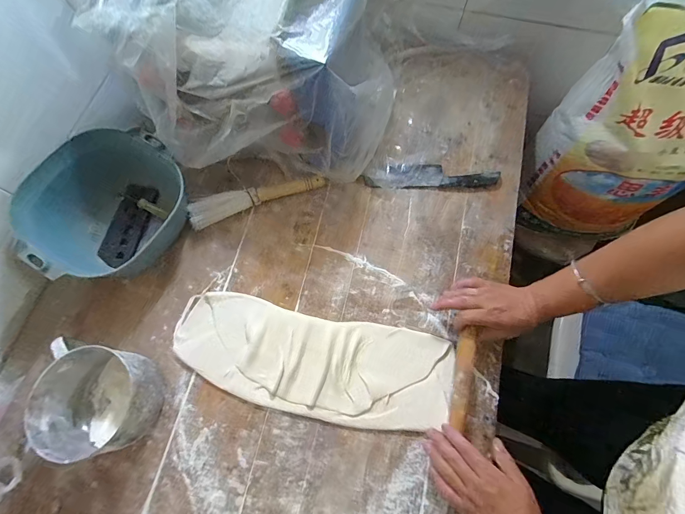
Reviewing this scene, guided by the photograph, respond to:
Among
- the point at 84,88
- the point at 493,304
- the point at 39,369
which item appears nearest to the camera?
the point at 493,304

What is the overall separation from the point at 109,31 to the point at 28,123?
25.4cm

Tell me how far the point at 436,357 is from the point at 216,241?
436 mm

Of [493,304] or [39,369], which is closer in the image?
[493,304]

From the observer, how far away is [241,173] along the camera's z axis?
26.13 inches

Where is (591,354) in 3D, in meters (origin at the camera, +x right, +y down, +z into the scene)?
(0.559, 0.219, 0.762)

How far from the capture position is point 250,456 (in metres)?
0.51

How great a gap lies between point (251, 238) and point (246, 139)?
182 mm

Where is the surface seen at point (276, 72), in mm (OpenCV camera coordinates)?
(-88, -245, 450)

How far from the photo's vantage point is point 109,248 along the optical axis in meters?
0.61

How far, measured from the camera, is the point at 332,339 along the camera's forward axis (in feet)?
1.80

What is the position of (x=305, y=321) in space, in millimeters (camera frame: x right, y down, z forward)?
(-61, 107, 561)

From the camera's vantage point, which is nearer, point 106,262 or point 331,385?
point 331,385

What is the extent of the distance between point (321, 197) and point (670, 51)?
625 mm

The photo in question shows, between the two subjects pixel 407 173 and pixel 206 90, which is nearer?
pixel 206 90

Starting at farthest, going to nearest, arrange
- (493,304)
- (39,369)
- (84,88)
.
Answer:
1. (84,88)
2. (39,369)
3. (493,304)

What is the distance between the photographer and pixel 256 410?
0.53m

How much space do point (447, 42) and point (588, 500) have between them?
3.191 ft

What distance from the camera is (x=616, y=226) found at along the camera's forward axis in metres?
0.86

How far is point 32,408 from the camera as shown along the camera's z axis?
0.47m

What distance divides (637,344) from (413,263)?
0.57m

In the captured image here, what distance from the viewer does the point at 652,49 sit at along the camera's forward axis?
22.18 inches

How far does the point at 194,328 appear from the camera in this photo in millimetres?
563
